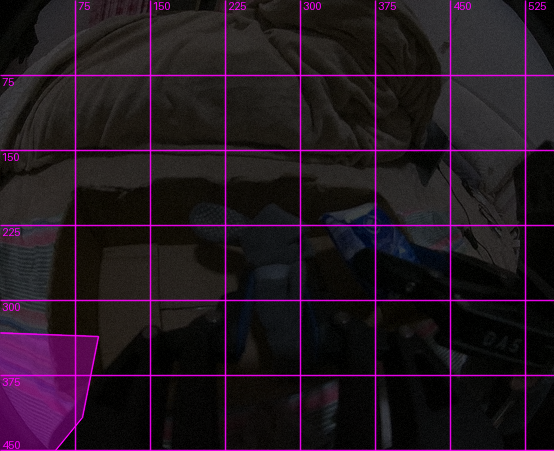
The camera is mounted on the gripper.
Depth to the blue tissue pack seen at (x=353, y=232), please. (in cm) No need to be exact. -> about 13 cm
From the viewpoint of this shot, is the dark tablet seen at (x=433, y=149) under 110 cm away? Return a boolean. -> true
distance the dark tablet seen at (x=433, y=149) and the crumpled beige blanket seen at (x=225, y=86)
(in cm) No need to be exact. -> about 60 cm
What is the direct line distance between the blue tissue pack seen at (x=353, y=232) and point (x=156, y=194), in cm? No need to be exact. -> about 13 cm
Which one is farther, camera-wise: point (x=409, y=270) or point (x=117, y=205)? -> point (x=117, y=205)
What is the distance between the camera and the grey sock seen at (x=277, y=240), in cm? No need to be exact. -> about 12 cm
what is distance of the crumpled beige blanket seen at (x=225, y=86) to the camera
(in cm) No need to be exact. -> about 24 cm
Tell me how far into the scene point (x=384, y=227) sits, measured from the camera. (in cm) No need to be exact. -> about 14 cm
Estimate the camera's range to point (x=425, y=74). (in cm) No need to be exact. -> about 28 cm
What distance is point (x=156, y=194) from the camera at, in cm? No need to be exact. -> about 12 cm
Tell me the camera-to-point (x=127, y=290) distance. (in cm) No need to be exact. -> about 13 cm
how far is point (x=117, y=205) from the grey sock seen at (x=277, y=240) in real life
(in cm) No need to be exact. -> about 11 cm
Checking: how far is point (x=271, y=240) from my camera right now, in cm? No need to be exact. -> about 12 cm
